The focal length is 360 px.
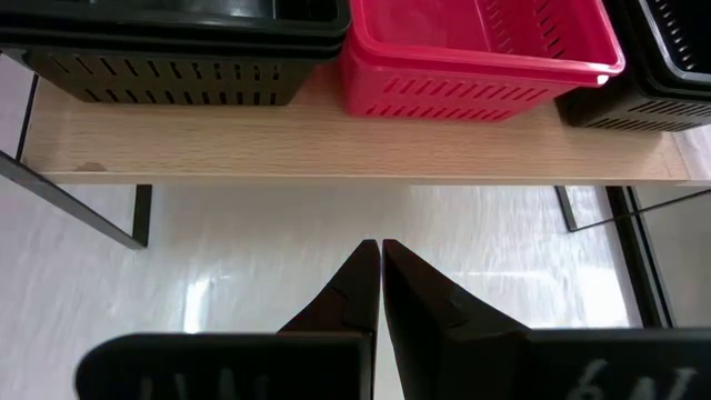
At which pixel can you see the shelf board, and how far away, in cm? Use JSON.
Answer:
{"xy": [332, 145], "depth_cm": 17.4}

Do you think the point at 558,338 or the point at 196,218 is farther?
the point at 196,218

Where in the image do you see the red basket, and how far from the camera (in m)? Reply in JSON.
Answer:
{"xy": [478, 56], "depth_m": 0.136}

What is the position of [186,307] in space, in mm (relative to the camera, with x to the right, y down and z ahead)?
(-128, 77, 271)

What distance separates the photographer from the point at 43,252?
25.9 centimetres

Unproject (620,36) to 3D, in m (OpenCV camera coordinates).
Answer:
(0.121, -0.077, 0.169)

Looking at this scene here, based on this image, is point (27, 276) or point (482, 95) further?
point (27, 276)

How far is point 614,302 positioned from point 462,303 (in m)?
0.389

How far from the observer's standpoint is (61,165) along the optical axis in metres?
0.143

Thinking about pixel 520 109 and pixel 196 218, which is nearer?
pixel 520 109

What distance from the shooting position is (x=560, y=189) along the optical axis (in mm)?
384

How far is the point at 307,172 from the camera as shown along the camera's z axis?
16.6 cm

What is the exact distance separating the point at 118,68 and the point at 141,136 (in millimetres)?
37

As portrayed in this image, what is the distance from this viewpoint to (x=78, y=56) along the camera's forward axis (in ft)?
0.372

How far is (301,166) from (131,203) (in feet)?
0.631

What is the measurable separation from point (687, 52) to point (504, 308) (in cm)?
23.0

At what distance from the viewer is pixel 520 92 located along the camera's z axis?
6.25 inches

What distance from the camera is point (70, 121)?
0.149 meters

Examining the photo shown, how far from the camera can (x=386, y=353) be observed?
0.301 m
